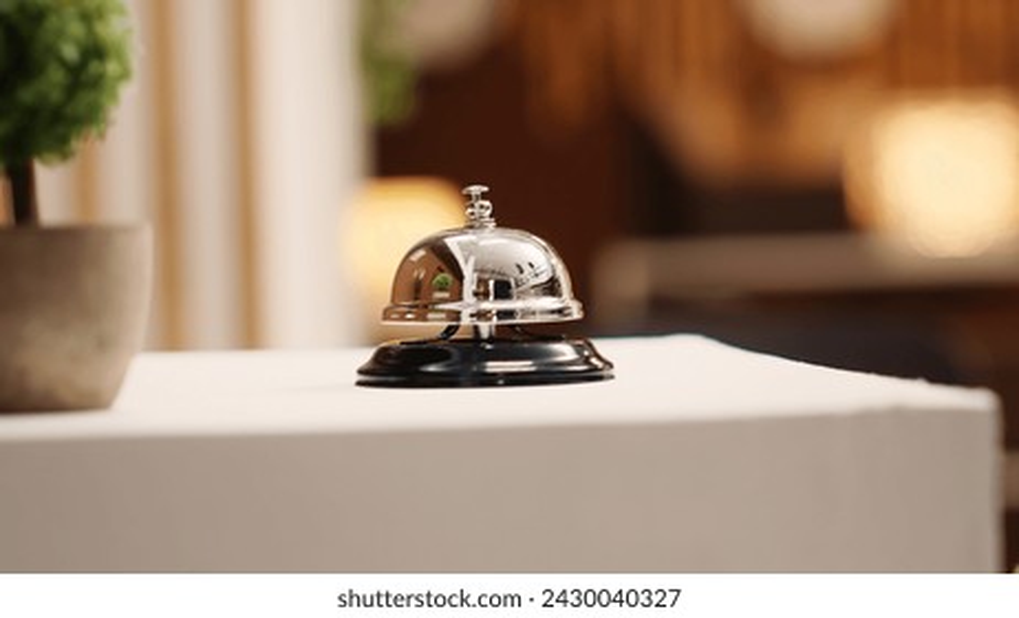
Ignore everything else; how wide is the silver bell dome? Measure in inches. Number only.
2.3
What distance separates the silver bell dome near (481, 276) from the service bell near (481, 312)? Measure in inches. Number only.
0.5
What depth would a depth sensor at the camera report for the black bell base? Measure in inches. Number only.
34.1
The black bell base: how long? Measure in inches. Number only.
3.3
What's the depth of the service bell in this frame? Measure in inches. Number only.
34.1
